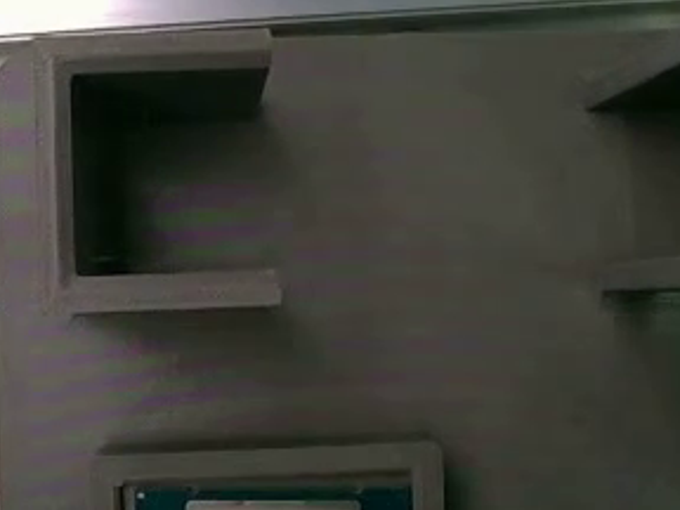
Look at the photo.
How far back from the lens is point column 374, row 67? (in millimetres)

Its depth is about 173 mm.

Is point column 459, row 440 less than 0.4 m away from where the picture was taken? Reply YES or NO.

YES

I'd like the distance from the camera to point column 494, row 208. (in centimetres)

Maybe 17.4 cm.

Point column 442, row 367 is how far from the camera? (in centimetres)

It's about 17.2 cm away.

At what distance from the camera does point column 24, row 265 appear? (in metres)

0.162 m, roughly.

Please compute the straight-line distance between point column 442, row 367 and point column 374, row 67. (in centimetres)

~5.6 cm

